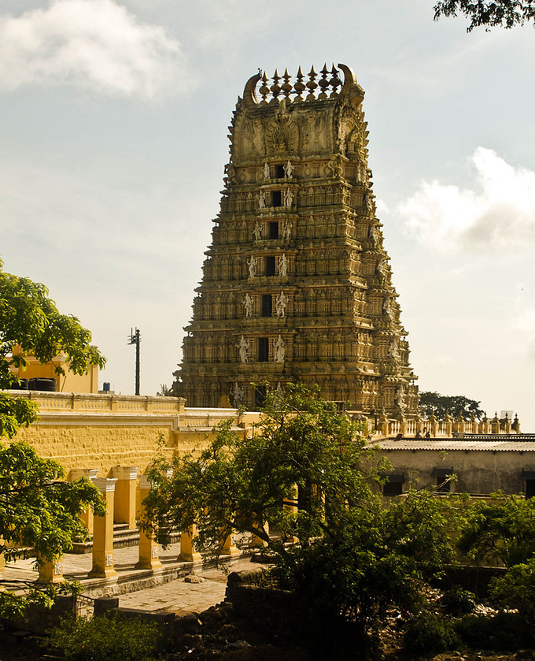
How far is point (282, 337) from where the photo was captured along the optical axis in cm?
4897

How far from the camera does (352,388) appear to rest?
47.4m

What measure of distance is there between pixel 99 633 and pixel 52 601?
2.88 meters

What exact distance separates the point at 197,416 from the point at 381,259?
2496 cm

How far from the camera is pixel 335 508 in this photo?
20.7 metres

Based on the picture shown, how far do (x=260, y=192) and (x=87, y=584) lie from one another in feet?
112

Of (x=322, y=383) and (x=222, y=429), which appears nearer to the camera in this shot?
(x=222, y=429)

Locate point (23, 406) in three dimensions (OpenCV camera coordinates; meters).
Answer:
(-4.15, 1.30, 15.20)

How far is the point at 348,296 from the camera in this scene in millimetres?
48375

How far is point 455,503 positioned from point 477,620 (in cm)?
556

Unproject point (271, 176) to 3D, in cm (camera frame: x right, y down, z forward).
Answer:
(25, -894, 5188)

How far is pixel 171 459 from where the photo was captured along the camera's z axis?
28.1 m

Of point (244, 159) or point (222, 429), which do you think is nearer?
point (222, 429)

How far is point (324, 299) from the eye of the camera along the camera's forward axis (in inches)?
1928

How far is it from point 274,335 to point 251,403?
397 centimetres

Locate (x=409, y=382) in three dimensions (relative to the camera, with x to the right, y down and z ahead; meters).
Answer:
(8.80, 3.22, 55.44)

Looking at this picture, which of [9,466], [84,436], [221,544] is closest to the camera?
[9,466]

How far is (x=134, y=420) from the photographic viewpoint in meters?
27.7

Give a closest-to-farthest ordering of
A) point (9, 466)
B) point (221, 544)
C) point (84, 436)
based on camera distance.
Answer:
point (9, 466) < point (221, 544) < point (84, 436)

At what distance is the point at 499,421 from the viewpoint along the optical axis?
61188mm

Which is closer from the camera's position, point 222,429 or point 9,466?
point 9,466

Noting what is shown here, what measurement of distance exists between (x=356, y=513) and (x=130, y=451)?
948 cm

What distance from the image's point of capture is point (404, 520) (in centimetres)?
2002
